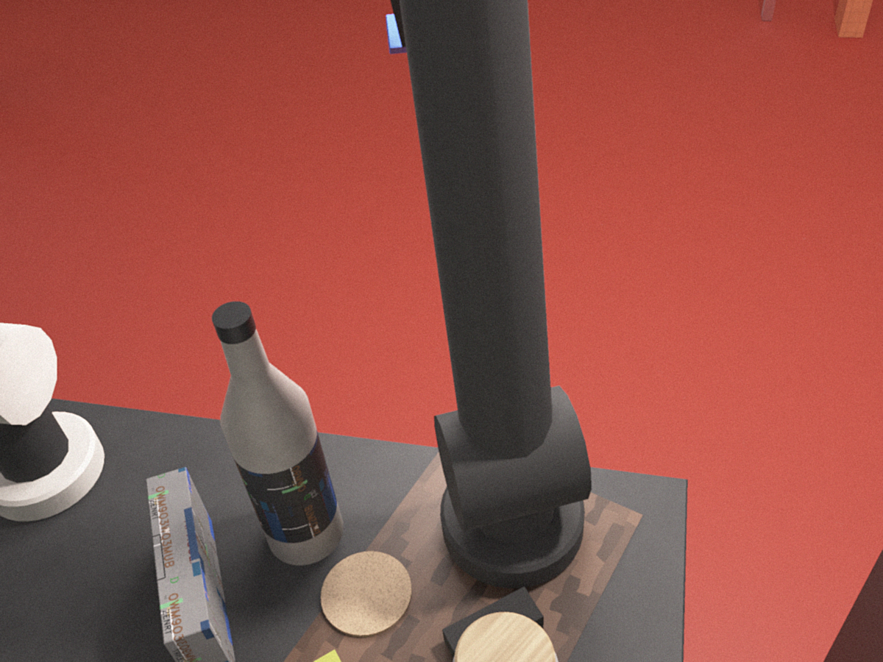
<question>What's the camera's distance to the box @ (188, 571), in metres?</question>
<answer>~0.739 m</answer>
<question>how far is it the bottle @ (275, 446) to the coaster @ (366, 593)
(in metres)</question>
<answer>~0.190 m</answer>
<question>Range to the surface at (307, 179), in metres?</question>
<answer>~2.482 m</answer>
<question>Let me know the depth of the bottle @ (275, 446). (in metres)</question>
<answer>~0.714 m</answer>
